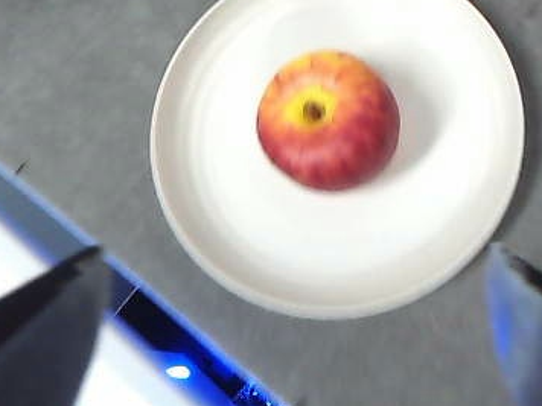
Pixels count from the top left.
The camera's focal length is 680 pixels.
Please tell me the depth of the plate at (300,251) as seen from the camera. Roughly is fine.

About 36 centimeters

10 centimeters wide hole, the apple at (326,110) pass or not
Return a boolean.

True

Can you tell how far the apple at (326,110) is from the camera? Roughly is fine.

About 32 centimeters

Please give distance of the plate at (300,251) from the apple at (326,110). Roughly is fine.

About 9 centimeters

